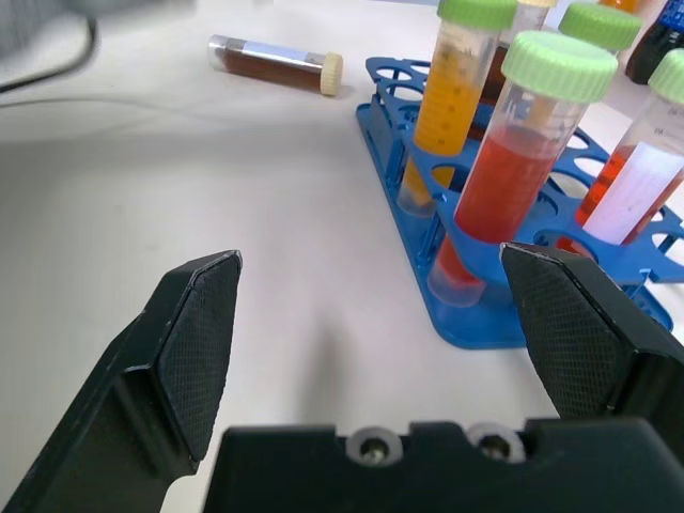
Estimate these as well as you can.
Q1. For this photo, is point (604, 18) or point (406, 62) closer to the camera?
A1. point (604, 18)

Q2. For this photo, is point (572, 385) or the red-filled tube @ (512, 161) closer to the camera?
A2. point (572, 385)

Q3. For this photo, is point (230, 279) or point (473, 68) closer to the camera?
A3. point (230, 279)

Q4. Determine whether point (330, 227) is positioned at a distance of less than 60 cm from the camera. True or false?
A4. true

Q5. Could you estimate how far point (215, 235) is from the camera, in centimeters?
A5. 21.9 cm

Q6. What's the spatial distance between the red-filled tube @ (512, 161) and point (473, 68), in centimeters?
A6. 6.9 cm

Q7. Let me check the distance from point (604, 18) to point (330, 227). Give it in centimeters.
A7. 16.0 cm

